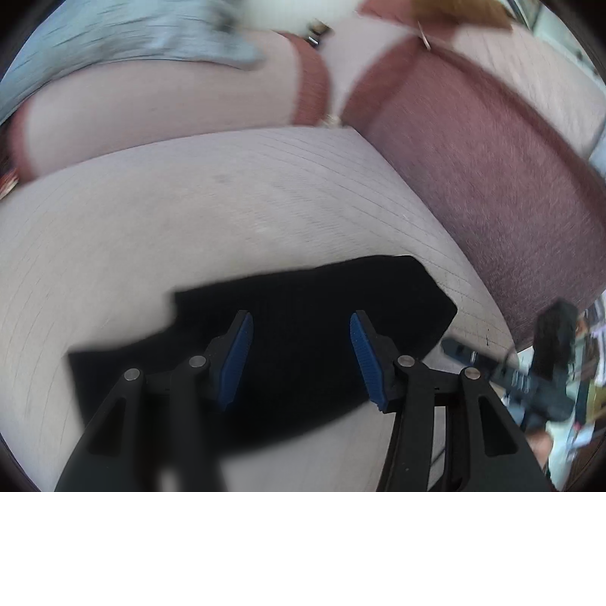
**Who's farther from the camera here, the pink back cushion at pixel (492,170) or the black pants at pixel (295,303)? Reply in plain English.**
The pink back cushion, I'd say.

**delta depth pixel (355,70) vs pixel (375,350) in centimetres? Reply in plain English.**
Roughly 34.3 cm farther from the camera.

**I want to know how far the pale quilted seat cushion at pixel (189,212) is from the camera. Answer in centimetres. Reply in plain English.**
It's 27.0 cm away.

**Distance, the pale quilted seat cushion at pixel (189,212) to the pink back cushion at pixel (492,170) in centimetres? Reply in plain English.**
I get 55.6 cm.

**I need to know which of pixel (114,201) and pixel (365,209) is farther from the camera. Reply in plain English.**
Looks like pixel (365,209).

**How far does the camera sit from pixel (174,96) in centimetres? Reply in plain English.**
Maybe 30.8 cm.

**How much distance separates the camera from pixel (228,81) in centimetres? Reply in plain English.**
Its depth is about 33.8 cm.

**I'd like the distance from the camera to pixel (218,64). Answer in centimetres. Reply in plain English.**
The depth is 30.4 cm.

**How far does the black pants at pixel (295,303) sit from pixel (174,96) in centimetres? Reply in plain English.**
About 41.8 cm apart.

